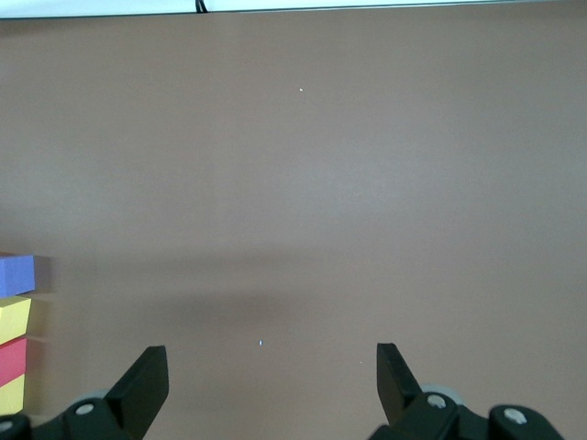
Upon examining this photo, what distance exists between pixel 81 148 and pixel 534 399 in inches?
34.46

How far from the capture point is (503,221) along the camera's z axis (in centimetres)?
58.7

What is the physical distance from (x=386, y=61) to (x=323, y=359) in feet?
1.670

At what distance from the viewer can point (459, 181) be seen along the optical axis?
58.7cm

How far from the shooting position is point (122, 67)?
594 mm

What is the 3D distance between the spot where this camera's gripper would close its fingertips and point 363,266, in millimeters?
447

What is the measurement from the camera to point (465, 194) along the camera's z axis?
58.7cm

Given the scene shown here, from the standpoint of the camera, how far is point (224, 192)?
595 millimetres

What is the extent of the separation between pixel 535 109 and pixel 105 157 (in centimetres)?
72.2

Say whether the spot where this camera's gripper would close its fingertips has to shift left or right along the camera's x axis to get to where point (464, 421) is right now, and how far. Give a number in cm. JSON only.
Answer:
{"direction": "right", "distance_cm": 5.9}

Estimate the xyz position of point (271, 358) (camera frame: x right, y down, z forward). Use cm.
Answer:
(-4.0, 23.3, 59.9)

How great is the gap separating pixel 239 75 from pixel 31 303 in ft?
1.736

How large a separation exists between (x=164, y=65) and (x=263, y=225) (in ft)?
1.040

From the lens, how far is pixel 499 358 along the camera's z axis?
1.942 ft

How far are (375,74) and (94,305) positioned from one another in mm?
614

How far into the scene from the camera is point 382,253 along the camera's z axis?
0.592 meters

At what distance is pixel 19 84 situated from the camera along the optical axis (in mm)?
598

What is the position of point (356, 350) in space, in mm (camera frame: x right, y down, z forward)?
(102, 218, 596)

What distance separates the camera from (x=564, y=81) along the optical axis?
1.899 feet

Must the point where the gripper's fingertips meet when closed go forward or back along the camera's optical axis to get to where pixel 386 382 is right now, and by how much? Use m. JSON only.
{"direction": "back", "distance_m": 0.030}

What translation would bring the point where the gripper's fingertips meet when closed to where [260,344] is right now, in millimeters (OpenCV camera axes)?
(-48, 148, 435)

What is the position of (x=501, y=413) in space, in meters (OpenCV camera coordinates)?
(0.057, 0.053, 0.098)
